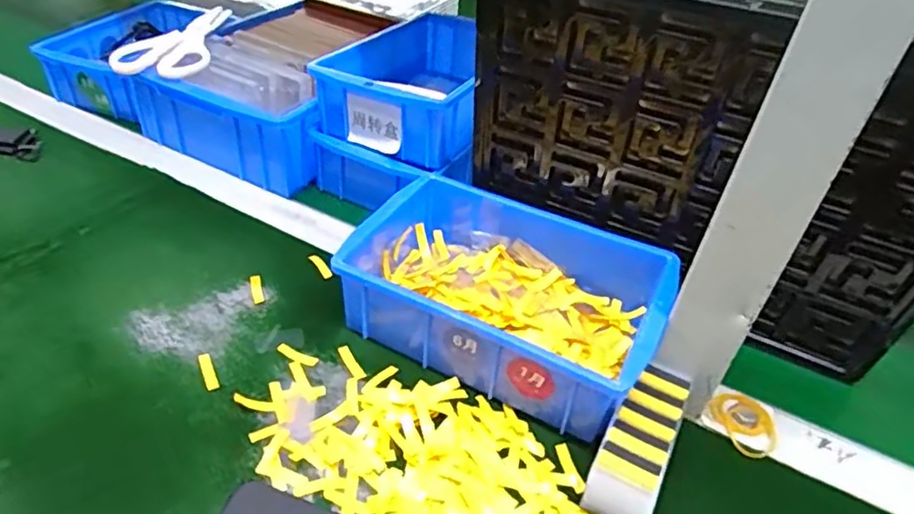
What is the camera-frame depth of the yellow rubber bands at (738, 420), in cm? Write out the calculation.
Edges: (720, 392), (770, 453)
Real size parallel to the image plane ≈ 5.0 cm
Size in the image = √((770 − 720)² + (453 − 392)²) = 79 px
Focal length ≈ 620 px
Distance = focal length × real size ÷ size in the image = 620 × 5.0 ÷ 79 = 39.2 cm
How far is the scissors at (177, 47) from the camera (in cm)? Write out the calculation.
Edges: (109, 65), (232, 15)
Real size parallel to the image plane ≈ 13.5 cm
Size in the image = √((232 − 109)² + (65 − 15)²) = 133 px
Distance = focal length × real size ÷ size in the image = 620 × 13.5 ÷ 133 = 62.9 cm
